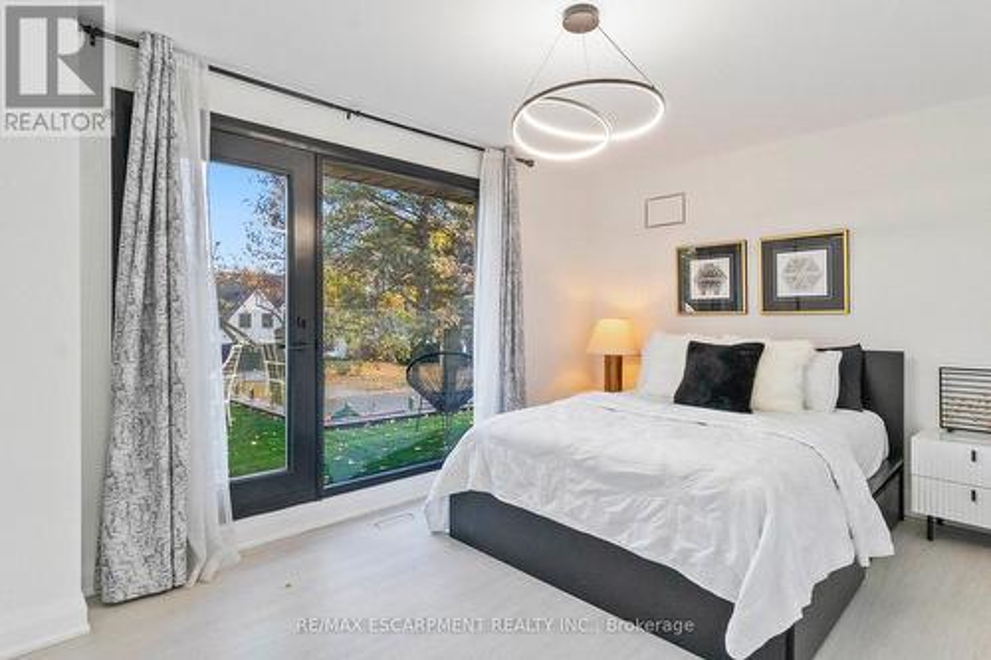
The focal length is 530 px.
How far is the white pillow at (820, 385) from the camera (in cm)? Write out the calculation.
Endpoints: (824, 350), (819, 411)
Real size ~ 36.6 cm
Size in the image = sqrt((824 - 819)**2 + (411 - 350)**2) = 61 px
Distance = focal length * real size / size in the image = 530 * 36.6 / 61 = 318.0 cm
